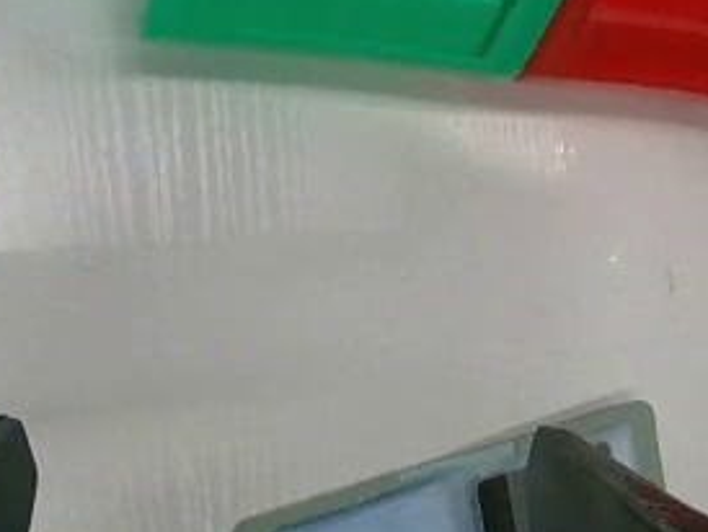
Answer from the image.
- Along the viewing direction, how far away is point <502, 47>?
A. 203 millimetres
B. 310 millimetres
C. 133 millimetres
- B
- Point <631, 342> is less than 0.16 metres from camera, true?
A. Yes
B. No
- B
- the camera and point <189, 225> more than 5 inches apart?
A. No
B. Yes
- B
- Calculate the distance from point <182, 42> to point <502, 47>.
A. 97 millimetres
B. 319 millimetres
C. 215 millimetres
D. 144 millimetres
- A
